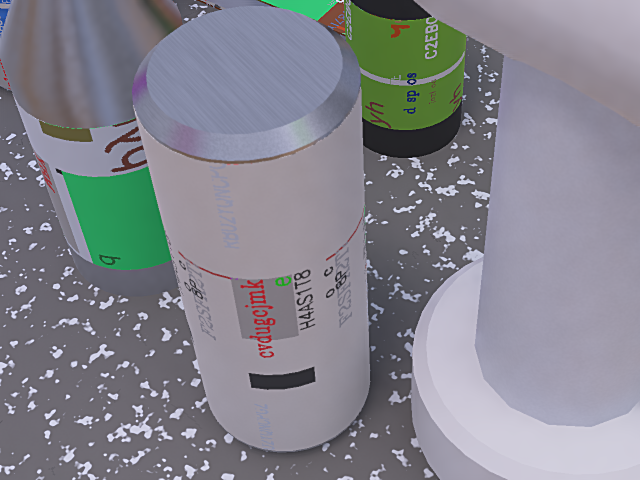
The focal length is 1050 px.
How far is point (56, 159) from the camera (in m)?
0.32
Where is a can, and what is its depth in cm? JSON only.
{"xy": [264, 216], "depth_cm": 23.9}
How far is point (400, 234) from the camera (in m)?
0.38
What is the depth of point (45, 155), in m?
0.33
